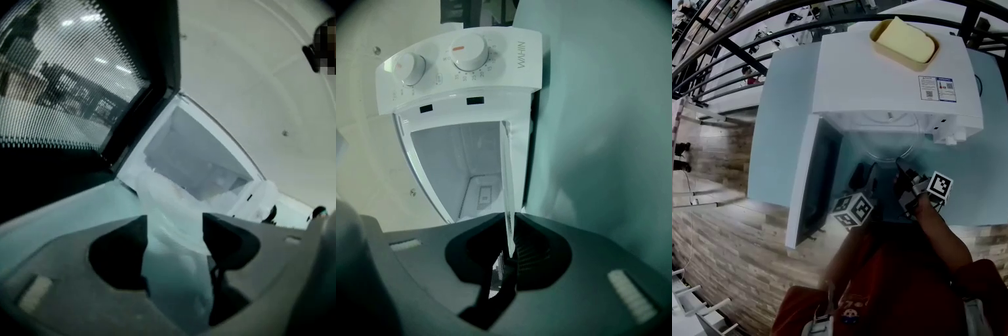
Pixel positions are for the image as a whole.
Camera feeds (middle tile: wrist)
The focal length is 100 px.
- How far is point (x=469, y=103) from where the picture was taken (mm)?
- 126 mm from the camera.
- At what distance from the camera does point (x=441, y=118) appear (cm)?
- The camera is 13.2 cm from point (x=441, y=118).
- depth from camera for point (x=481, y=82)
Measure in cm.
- The depth is 9.6 cm.
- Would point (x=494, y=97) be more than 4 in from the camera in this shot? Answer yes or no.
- Yes.
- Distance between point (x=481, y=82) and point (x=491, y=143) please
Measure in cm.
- Close to 35.0 cm.
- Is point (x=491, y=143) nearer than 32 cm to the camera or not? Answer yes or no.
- No.
